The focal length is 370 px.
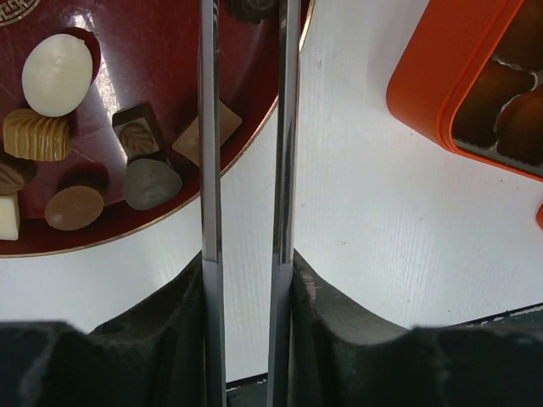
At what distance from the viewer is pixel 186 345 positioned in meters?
0.073

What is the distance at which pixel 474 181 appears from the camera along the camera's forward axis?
290 mm

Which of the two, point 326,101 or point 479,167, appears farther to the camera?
point 479,167

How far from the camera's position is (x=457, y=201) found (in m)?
0.297

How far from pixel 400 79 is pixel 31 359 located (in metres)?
0.227

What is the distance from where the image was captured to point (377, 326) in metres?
0.071

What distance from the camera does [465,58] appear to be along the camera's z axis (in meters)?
0.178

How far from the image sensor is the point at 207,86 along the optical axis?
0.322 feet

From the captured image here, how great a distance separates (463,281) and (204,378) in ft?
1.060

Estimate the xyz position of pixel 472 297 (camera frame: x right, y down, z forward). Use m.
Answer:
(0.198, 0.093, 0.371)

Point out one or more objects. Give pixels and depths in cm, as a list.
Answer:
- chocolate [36, 136]: 16.6 cm
- round dark-red plate [142, 51]: 18.1 cm

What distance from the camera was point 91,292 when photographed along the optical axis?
258 millimetres

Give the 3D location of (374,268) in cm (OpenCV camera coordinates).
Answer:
(8.7, 5.5, 31.5)

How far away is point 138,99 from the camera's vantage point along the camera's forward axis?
0.193m

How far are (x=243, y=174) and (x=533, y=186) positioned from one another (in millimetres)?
243

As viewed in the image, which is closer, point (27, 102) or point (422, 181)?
point (27, 102)

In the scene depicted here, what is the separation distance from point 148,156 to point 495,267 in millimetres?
331

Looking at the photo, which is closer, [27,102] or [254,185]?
[27,102]
